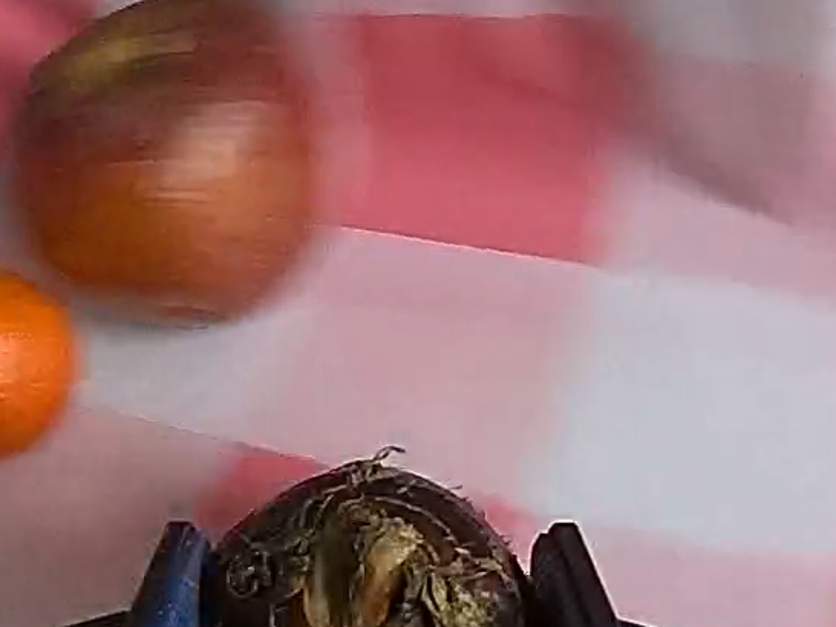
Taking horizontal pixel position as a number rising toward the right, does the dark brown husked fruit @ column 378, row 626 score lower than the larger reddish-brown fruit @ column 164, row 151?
No

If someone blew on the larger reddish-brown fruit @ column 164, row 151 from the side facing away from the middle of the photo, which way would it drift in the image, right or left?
Right

